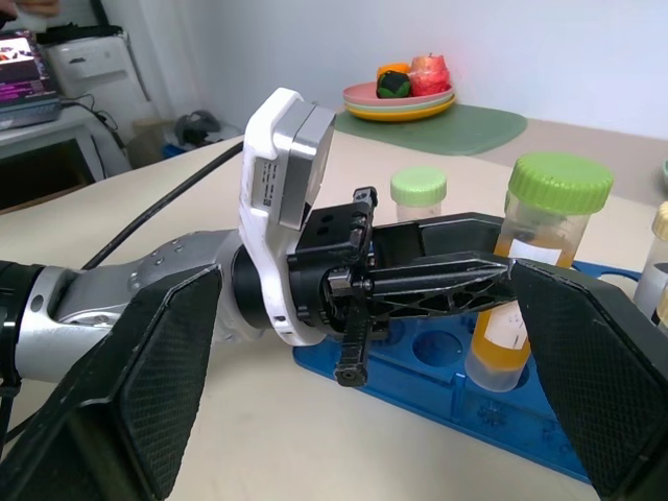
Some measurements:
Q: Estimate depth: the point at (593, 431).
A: About 0.07 metres.
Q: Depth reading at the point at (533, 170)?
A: About 0.15 metres.
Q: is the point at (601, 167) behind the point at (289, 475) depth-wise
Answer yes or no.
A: No.
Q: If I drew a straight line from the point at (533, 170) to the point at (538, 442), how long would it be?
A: About 0.15 metres.
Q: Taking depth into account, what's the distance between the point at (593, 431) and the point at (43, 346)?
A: About 0.22 metres.
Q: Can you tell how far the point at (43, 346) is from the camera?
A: About 0.19 metres.
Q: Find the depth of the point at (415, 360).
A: About 0.23 metres.
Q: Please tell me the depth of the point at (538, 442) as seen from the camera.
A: About 0.21 metres.
